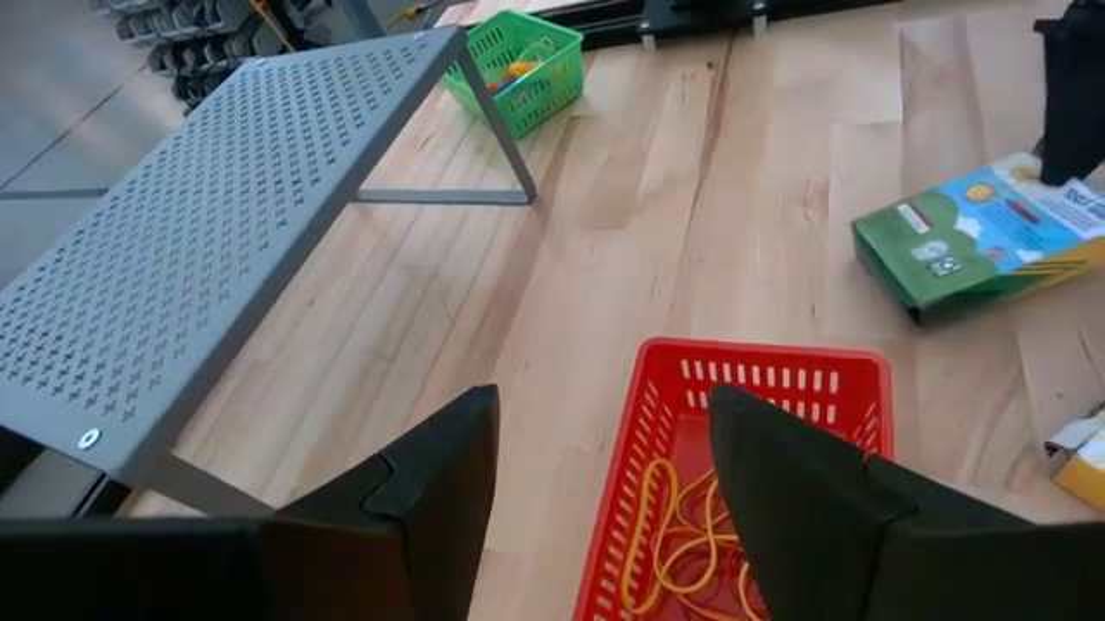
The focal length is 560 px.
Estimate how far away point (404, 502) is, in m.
0.063
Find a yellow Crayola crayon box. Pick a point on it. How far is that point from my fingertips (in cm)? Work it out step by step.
Where the fingertips would meet: pixel (608, 413), depth ≈ 11.0 cm
Yellow Crayola crayon box: pixel (991, 235), depth ≈ 28.7 cm
Ahead = object depth - fingertip depth = 28.7 - 11.0 = 17.7 cm
Right of the fingertips ≈ 21.6 cm
Down from the fingertips ≈ -6.1 cm
Straight-line distance = sqrt(ahead^2 + right^2 + down^2) = sqrt(17.7^2 + 21.6^2 + (-6.1)^2) = 28.6 cm
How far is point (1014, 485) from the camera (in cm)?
25.0
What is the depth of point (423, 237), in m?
0.507
